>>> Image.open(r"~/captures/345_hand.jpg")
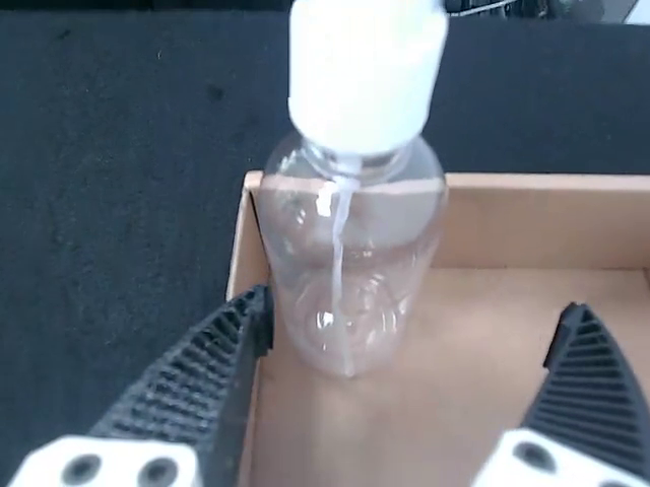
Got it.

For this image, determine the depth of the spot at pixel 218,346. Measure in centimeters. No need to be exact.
11 centimetres

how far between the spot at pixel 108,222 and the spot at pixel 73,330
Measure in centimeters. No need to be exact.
5 centimetres

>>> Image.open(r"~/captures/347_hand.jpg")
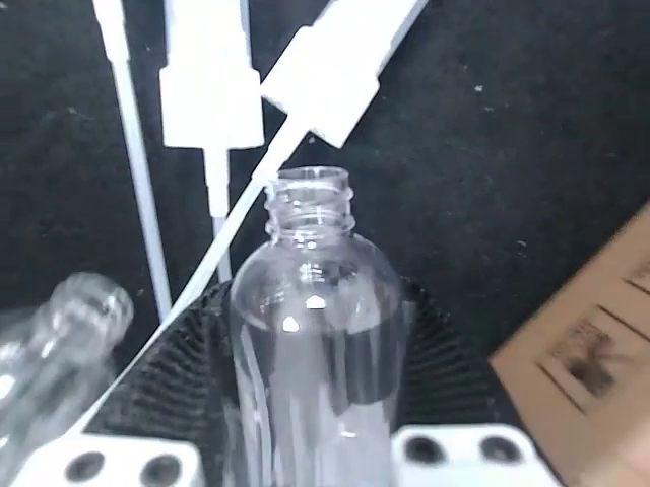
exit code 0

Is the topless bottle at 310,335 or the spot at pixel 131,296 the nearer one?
The topless bottle at 310,335

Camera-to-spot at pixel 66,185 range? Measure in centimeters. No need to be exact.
12 centimetres

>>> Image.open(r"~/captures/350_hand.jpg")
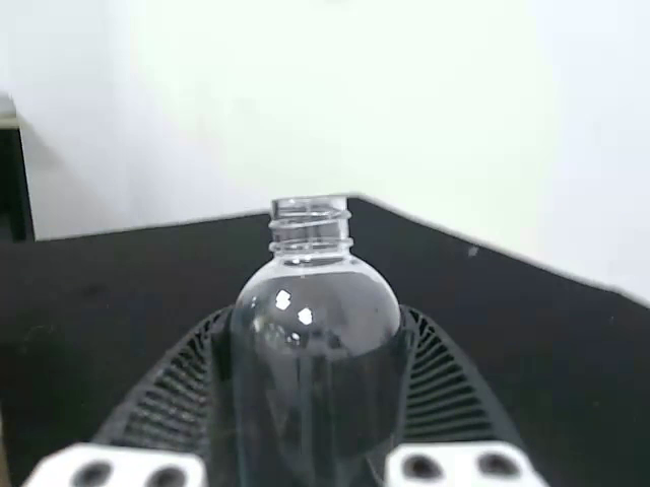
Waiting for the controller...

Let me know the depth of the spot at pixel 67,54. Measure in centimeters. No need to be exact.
120 centimetres

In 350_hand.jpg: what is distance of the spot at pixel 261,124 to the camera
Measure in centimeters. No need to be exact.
66 centimetres

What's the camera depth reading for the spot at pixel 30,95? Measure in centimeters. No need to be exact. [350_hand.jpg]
139 centimetres

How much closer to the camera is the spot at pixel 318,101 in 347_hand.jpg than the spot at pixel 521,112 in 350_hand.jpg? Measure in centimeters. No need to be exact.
29 centimetres

